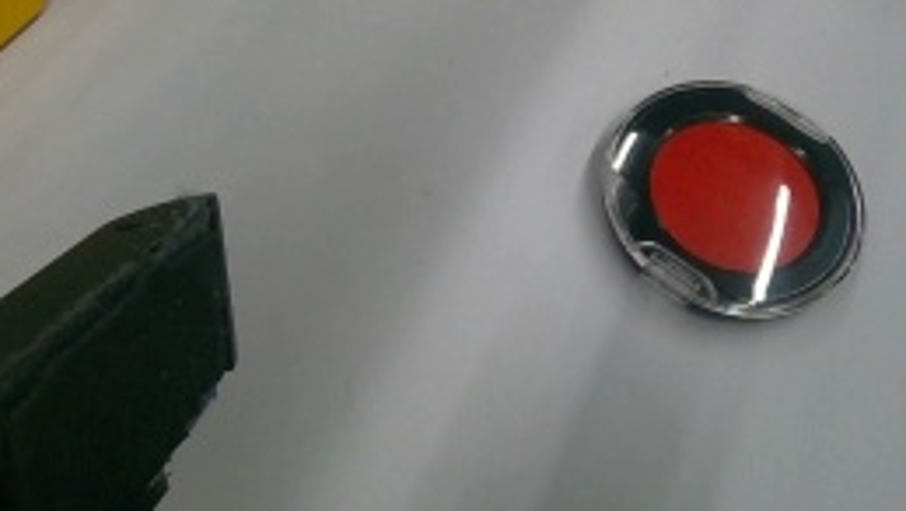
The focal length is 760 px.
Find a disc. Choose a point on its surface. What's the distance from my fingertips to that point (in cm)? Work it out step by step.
Where the fingertips would meet: at (596, 222), depth ≈ 11.4 cm
Disc: at (732, 204), depth ≈ 17.6 cm
Forward = object depth - fingertip depth = 17.6 - 11.4 = 6.2 cm
Right of the fingertips ≈ 3.7 cm
Down from the fingertips ≈ 0.0 cm
Total distance = √(forward² + right² + down²) = √(6.2² + 3.7² + 0.0²) = 7.2 cm
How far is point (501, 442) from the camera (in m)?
0.152
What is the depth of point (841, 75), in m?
0.210
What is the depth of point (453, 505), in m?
0.145
